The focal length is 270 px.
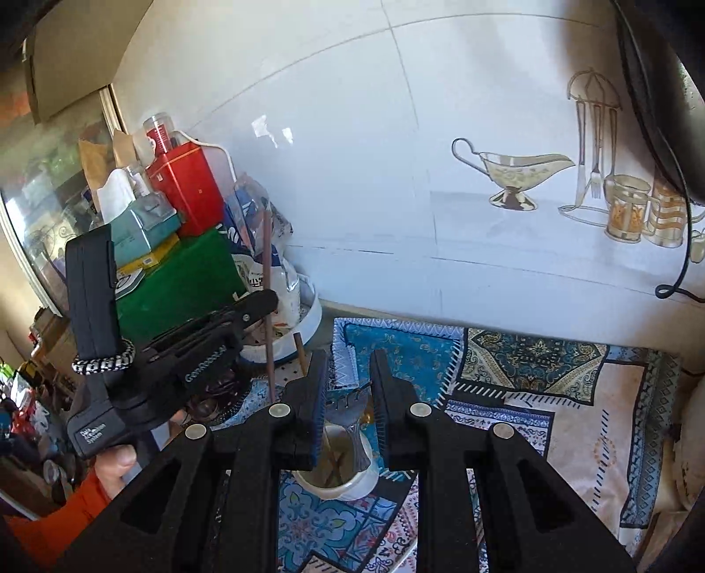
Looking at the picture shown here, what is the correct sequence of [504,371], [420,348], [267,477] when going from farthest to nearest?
[420,348], [504,371], [267,477]

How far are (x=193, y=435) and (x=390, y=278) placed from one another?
0.384 meters

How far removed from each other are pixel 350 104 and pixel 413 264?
0.234 metres

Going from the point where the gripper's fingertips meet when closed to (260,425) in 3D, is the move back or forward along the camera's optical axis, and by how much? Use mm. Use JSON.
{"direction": "back", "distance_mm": 58}

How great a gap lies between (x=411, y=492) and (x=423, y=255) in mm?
320

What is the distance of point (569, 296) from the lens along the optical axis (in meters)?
0.263

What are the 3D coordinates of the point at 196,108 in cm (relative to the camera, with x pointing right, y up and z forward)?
(-28.3, 34.8, 37.4)

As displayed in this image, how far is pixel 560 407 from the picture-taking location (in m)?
0.275

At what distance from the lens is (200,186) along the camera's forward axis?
46.4cm

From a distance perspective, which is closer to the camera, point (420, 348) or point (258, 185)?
point (258, 185)

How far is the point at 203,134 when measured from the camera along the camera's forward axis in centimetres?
41.2

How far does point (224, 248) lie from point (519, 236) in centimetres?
51.9

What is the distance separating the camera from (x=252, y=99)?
0.316 m

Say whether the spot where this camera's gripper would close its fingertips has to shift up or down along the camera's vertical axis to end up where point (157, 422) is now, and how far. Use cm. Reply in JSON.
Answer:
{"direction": "down", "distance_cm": 3.0}

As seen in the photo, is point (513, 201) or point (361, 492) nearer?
point (513, 201)

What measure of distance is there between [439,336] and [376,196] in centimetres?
23.9

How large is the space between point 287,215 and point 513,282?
1.206 feet

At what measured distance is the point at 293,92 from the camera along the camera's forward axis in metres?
0.283

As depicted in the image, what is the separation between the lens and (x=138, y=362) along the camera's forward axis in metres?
0.111

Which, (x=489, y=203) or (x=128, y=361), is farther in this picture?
(x=489, y=203)

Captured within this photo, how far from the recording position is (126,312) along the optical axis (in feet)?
1.218

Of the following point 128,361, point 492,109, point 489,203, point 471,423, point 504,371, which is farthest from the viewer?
point 504,371

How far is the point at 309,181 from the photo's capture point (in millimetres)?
377

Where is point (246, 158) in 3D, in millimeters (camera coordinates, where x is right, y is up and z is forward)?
(-167, 227, 403)

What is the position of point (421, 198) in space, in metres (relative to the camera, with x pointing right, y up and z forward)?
(0.093, 0.112, 0.306)

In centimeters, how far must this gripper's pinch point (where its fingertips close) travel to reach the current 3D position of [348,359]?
33.1

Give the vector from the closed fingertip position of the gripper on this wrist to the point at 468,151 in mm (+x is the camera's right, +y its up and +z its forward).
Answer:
(129, 183, 108)
